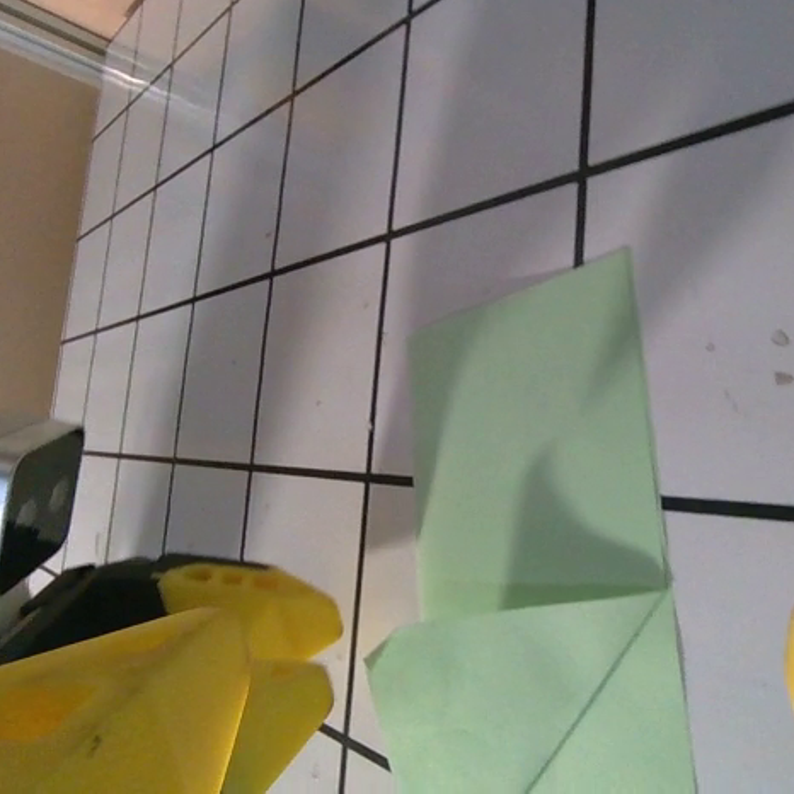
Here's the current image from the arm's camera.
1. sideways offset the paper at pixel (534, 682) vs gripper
0.9 centimetres to the right
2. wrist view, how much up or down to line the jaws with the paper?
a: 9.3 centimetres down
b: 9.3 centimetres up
a: 9.3 centimetres down
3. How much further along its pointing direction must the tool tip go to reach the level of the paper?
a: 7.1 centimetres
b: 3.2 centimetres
a: 7.1 centimetres
